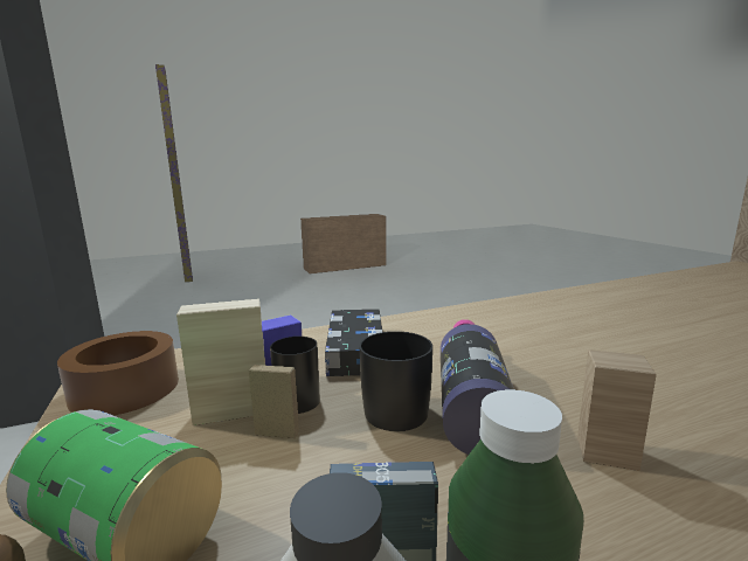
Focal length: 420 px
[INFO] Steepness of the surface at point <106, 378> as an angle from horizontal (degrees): 90
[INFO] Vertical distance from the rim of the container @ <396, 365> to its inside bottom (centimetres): 6.9
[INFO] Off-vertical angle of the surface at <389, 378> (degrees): 1
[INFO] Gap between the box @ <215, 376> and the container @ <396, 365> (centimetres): 9.0
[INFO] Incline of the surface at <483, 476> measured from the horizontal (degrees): 63
